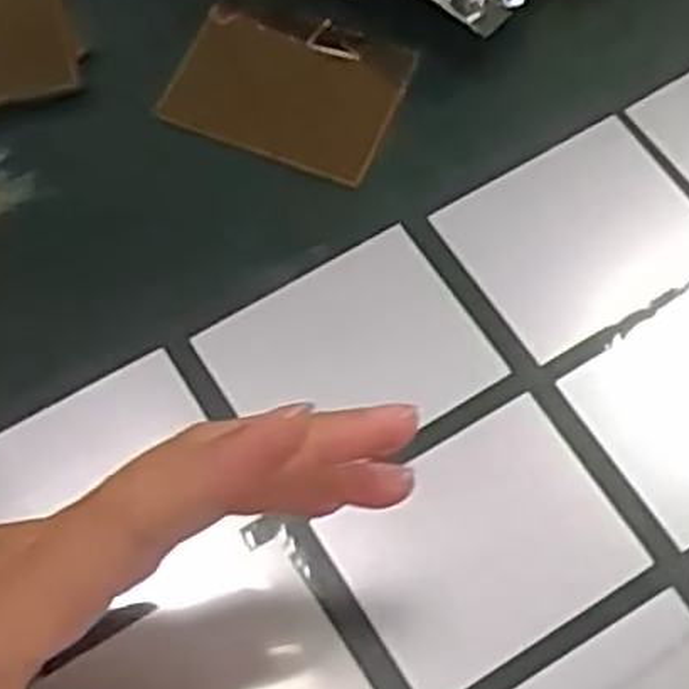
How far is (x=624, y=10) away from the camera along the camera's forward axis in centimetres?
47.1

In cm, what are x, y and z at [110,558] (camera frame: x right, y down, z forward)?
(-5.1, 4.7, 21.8)

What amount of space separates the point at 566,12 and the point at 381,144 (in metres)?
0.106

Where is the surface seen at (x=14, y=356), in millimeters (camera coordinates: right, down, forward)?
(-128, 5, 394)

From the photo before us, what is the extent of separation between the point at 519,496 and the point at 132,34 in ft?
0.865

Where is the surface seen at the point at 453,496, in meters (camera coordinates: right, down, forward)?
(0.041, 0.057, 0.377)

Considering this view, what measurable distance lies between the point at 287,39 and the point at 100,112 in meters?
0.115

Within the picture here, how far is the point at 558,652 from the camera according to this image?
353mm

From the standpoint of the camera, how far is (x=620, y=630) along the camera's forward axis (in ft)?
1.166

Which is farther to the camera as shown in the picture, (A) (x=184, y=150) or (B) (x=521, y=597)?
(A) (x=184, y=150)

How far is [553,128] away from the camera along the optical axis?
1.450ft

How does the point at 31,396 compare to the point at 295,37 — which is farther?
the point at 295,37

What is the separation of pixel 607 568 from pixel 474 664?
6.1cm

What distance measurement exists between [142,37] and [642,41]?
224 millimetres

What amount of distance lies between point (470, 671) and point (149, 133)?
0.261 m

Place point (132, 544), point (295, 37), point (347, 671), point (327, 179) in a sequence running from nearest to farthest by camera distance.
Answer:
point (132, 544), point (347, 671), point (327, 179), point (295, 37)

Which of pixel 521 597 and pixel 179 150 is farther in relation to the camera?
pixel 179 150

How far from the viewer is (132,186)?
43.8 cm

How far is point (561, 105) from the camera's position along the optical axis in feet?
1.465

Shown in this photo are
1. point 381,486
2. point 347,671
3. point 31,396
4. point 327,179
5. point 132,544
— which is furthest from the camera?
point 327,179

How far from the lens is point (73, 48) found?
0.451 meters

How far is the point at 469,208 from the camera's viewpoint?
43.0cm

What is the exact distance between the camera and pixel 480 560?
368mm
